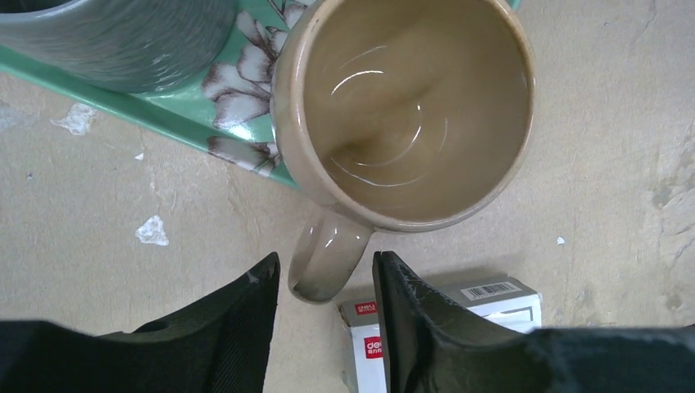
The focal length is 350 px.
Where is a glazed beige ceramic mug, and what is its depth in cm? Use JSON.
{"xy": [372, 101], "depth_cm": 15.7}
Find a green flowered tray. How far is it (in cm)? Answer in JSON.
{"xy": [208, 114], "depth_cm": 18.6}
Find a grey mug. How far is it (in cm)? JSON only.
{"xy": [131, 44], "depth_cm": 12.5}
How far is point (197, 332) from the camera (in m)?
0.071
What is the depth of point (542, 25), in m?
0.211
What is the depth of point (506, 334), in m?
0.068
